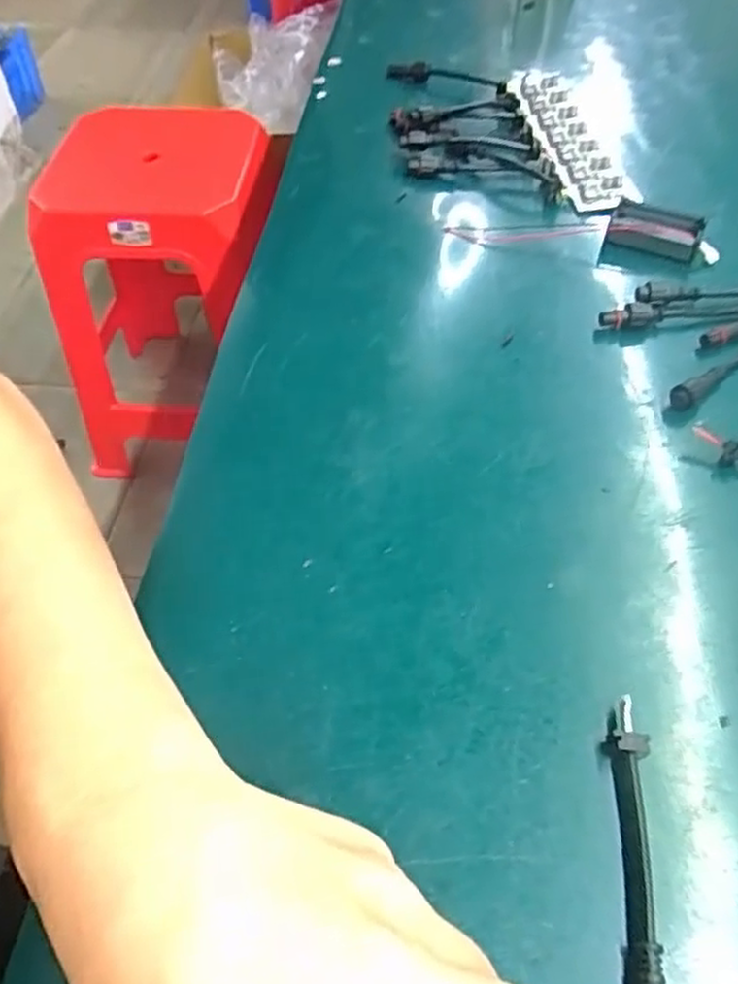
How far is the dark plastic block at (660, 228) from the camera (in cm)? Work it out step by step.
Edge pixels: (609, 219), (701, 242)
Physical size ≈ 5.5 cm
Size in pixels = √((701 - 609)² + (242 - 219)²) = 95 px
Focal length ≈ 740 px
Depth = focal length · physical size / size in pixels = 740 · 5.5 / 95 = 42.8 cm
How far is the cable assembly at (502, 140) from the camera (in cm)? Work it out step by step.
Edge pixels: (389, 120), (624, 174)
Physical size ≈ 16.9 cm
Size in pixels = √((624 - 389)² + (174 - 120)²) = 241 px
Depth = focal length · physical size / size in pixels = 740 · 16.9 / 241 = 51.9 cm
